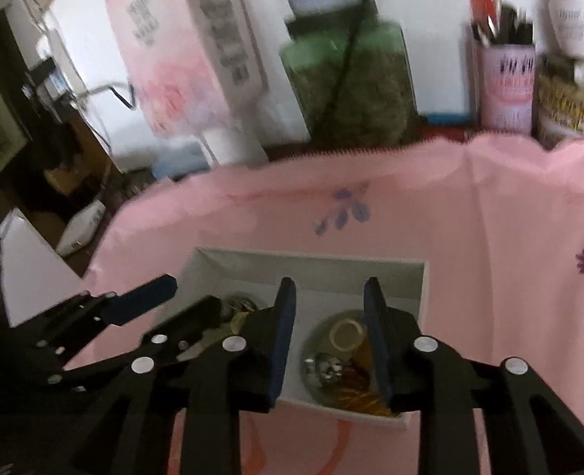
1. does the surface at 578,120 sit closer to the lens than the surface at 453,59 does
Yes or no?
yes
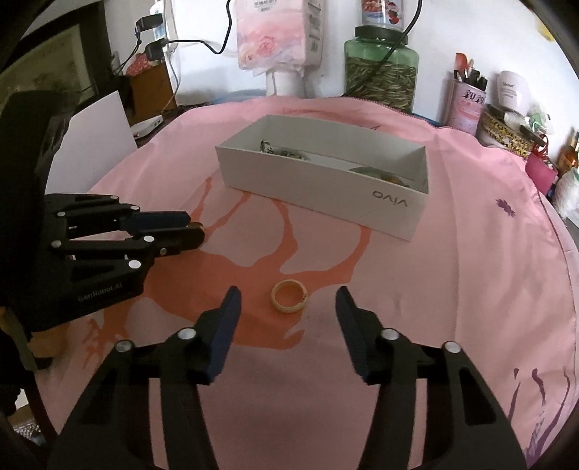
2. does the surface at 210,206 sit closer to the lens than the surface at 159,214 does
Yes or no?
no
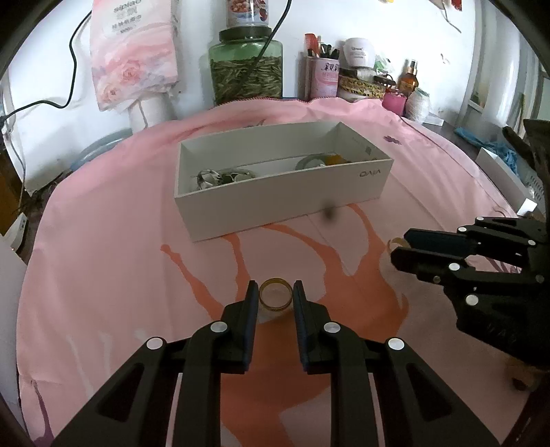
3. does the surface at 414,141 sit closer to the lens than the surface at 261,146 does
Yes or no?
no
